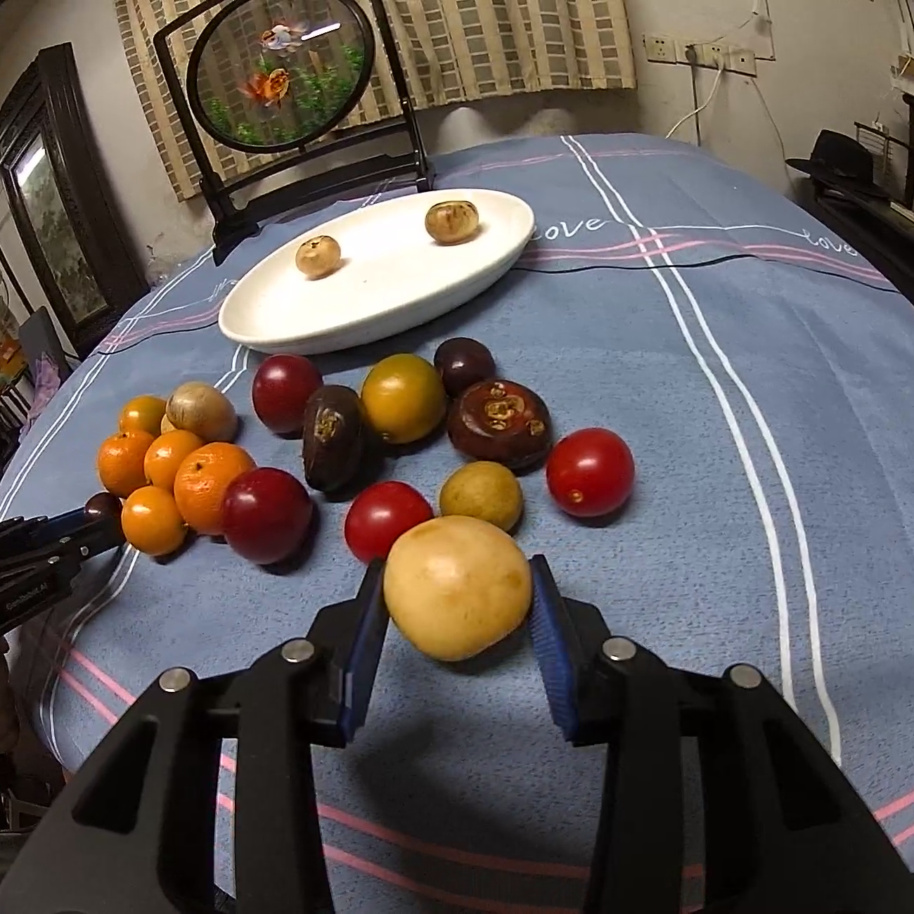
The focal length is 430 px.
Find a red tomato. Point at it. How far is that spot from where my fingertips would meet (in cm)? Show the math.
Where the fingertips would meet: at (464, 579), depth ~ 12.9 cm
Red tomato: at (589, 471), depth ~ 13.5 cm
Forward = object depth - fingertip depth = 13.5 - 12.9 = 0.6 cm
Right of the fingertips ~ 4.0 cm
Down from the fingertips ~ -3.3 cm
Distance = sqrt(forward**2 + right**2 + down**2) = sqrt(0.6**2 + 4.0**2 + (-3.3)**2) = 5.2 cm
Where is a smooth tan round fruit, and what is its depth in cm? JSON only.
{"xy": [456, 576], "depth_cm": 9.5}
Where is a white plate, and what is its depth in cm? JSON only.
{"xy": [394, 280], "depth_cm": 30.5}
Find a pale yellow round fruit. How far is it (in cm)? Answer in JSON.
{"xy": [198, 408], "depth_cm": 20.3}
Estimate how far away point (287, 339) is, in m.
0.223
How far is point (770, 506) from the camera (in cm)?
12.8
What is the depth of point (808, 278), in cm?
20.5
